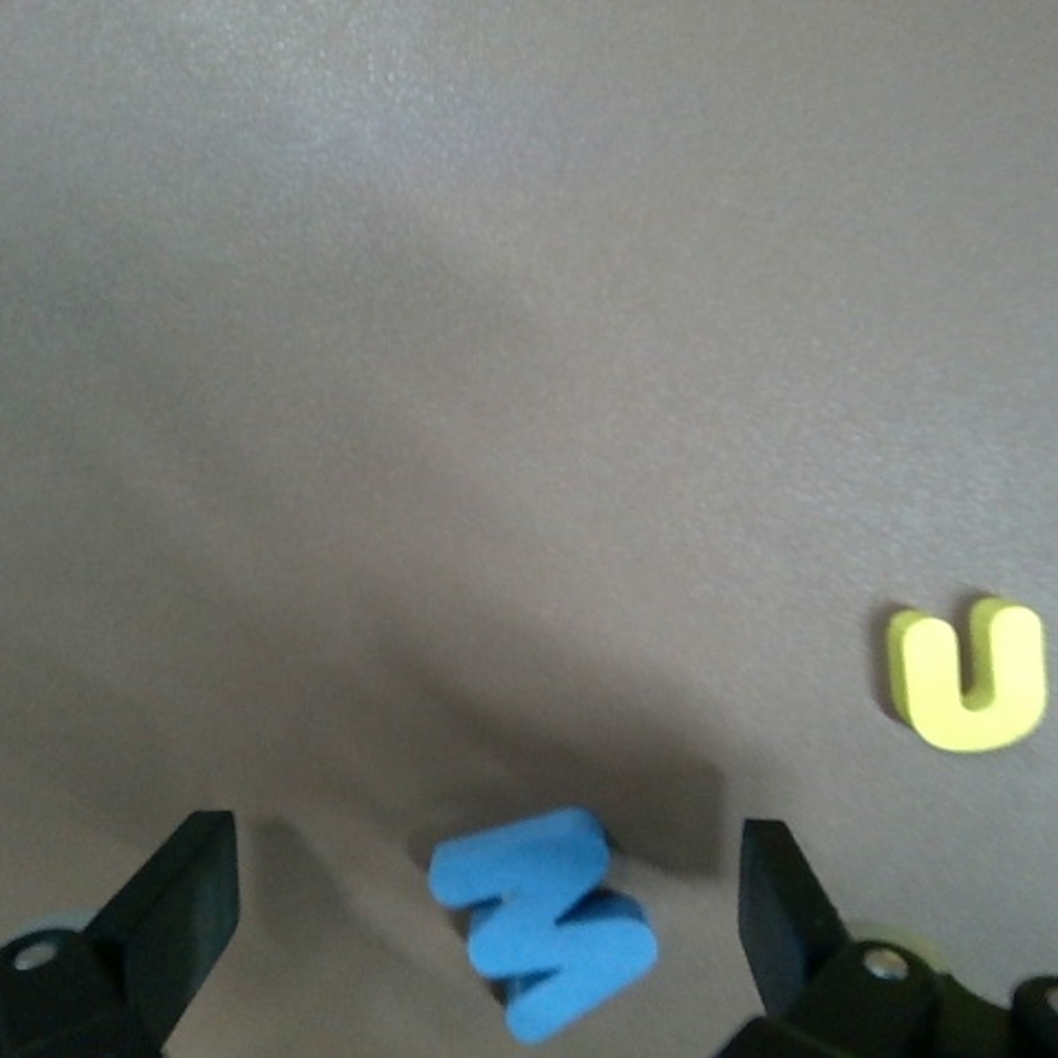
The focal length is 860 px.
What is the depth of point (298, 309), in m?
0.142
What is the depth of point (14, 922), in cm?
15.8
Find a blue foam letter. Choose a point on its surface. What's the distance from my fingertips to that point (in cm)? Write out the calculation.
Where the fingertips would meet: at (491, 861), depth ≈ 16.4 cm
Blue foam letter: at (565, 946), depth ≈ 15.0 cm
Ahead = object depth − fingertip depth = 15.0 − 16.4 = -1.4 cm
Right of the fingertips ≈ 1.4 cm
Down from the fingertips ≈ 1.0 cm
Straight-line distance = √(ahead² + right² + down²) = √((-1.4)² + 1.4² + 1.0²) = 2.2 cm
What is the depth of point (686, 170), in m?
0.138
